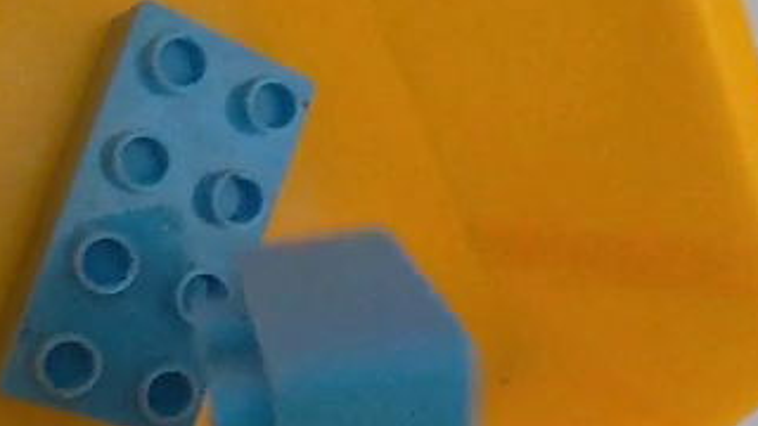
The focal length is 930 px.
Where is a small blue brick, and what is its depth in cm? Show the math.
Location: (193, 138)
Opposite edges: (88, 416), (221, 36)
Size in the image = √((221 − 88)² + (416 − 36)²) = 403 px
Real size ≈ 6.3 cm
Depth = focal length × real size / size in the image = 930 × 6.3 / 403 = 14.5 cm
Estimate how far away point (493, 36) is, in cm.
16.1
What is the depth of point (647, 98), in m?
0.142
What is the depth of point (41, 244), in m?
0.143
